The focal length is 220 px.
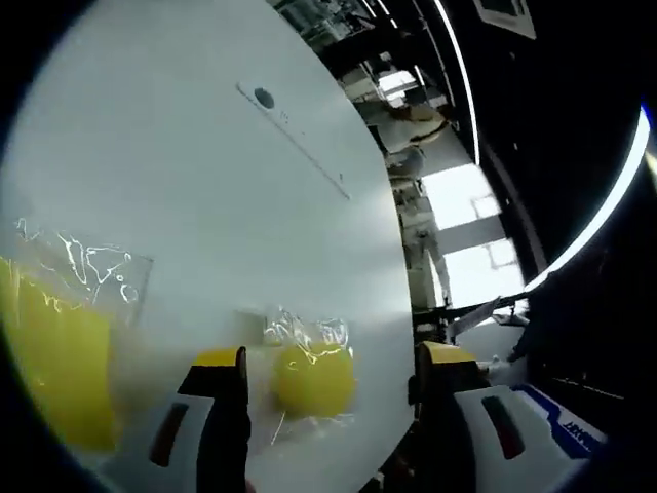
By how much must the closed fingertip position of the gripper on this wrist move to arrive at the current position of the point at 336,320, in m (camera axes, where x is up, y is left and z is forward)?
(-0.047, -0.007, 0.150)

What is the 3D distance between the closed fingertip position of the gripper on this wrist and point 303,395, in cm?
7.5

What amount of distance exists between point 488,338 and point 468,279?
1353 mm

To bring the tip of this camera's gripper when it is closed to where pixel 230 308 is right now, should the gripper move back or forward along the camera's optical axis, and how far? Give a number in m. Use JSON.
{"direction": "forward", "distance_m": 0.024}

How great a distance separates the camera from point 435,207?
185.40 inches

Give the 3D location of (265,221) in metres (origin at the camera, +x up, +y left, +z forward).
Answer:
(0.025, 0.067, 0.208)

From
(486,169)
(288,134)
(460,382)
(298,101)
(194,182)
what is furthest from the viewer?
(486,169)

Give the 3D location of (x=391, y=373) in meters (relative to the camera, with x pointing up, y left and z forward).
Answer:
(-0.282, -0.131, 0.412)

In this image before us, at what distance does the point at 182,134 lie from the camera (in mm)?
133

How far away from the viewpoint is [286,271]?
8.58 inches

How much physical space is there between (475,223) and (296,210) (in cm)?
515.5

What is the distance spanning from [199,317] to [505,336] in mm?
4978

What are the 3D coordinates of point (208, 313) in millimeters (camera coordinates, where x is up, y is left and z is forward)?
(-48, 88, 131)

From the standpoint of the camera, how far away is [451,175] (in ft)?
15.471

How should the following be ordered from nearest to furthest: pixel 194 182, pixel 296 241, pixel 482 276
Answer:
pixel 194 182, pixel 296 241, pixel 482 276

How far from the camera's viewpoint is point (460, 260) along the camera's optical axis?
415.3 centimetres

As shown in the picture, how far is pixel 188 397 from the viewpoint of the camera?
5.2 centimetres

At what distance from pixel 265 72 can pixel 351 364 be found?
1.433 feet

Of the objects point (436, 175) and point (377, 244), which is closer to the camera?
point (377, 244)

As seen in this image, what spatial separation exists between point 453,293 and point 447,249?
99.1 centimetres

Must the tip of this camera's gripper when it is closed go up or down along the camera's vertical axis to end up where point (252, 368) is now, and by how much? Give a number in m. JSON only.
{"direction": "down", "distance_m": 0.047}

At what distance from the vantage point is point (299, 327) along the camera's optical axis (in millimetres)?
208

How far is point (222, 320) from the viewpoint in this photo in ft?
0.456

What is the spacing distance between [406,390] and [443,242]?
4.580 metres

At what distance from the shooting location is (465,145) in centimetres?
464.0

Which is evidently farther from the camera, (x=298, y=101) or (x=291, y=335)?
(x=298, y=101)

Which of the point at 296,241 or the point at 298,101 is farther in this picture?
the point at 298,101
